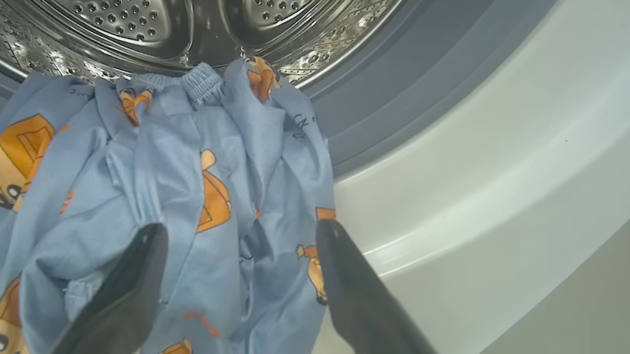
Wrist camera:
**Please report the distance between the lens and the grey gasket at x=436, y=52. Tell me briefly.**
It's roughly 6.5 in from the lens.

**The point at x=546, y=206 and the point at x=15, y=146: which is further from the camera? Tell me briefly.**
Probably the point at x=546, y=206.

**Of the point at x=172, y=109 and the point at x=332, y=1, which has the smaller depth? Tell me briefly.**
The point at x=172, y=109 is nearer.

